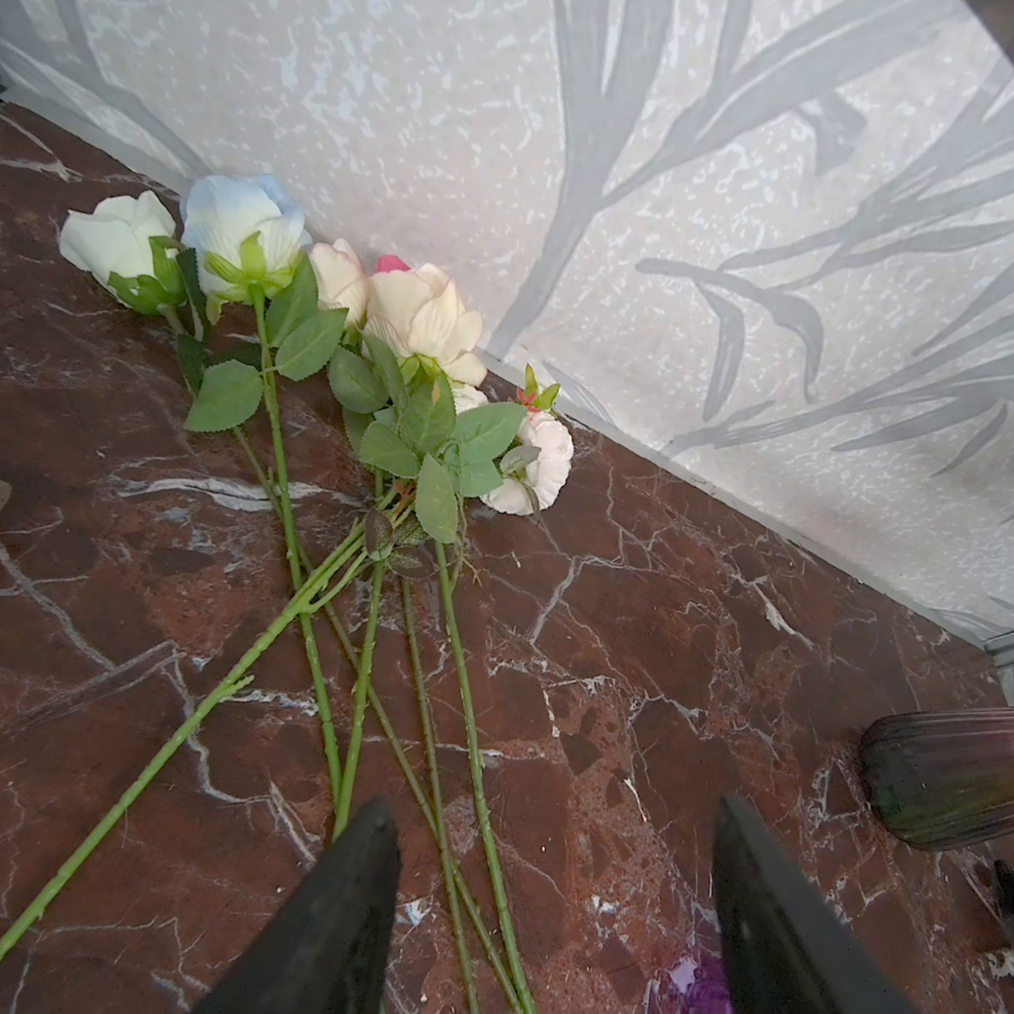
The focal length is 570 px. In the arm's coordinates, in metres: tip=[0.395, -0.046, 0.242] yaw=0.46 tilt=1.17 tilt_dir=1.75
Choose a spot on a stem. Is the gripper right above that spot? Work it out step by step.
Stem: at (447, 582)
Going straight down, the gripper lands at: (270, 906)
Gap right in the picture ≈ 0.056 m
Gap up in the picture ≈ 0.154 m
Picture right, in the arm's axes = (cos(yaw), sin(yaw)) = (cos(0.46), sin(0.46)) = (0.896, 0.444)
Picture up, in the arm's axes = (-sin(yaw), cos(yaw)) = (-0.444, 0.896)
Move = gap right × picture right + gap up × picture up = 0.056 × (0.896, 0.444) + 0.154 × (-0.444, 0.896) = (-0.018, 0.163) m
Target = tip + move = (0.395, -0.046) + (-0.018, 0.163) = (0.377, 0.117) m
Distance to move = √((-0.018)² + 0.163²) = 0.164 m
Lined up (within 0.02 m)? 0.164 ≥ 0.02, so no
